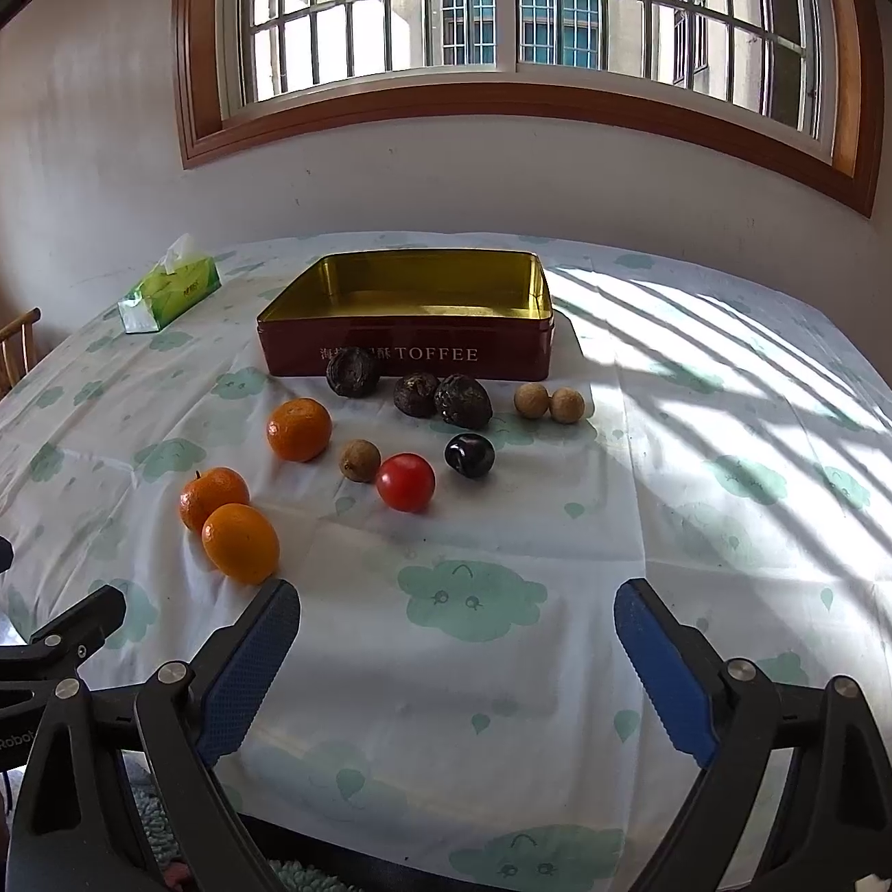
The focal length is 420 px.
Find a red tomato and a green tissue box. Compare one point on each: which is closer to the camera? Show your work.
Red tomato: pixel (405, 478), depth ≈ 21.1 cm
Green tissue box: pixel (184, 276), depth ≈ 44.3 cm
Compare the depths: 21.1 < 44.3
Closer to the camera: red tomato
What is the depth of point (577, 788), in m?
0.125
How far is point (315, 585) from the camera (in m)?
0.192
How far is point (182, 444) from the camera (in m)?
0.267
